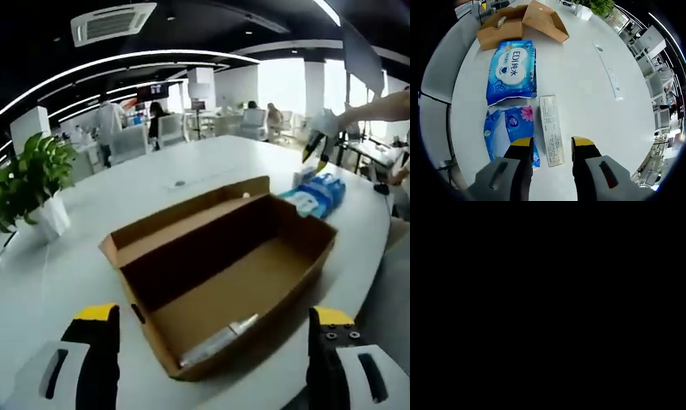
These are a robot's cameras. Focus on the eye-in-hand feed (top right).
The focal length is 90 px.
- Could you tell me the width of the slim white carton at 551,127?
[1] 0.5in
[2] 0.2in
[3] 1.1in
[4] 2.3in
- [3] 1.1in
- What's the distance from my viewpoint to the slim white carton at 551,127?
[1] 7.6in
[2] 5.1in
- [2] 5.1in
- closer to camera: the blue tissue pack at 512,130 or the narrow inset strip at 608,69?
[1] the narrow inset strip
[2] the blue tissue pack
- [2] the blue tissue pack
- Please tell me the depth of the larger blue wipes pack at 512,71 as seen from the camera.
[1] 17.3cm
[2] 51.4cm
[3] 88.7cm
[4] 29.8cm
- [1] 17.3cm
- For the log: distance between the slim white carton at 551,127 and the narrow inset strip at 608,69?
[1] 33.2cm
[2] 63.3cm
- [1] 33.2cm
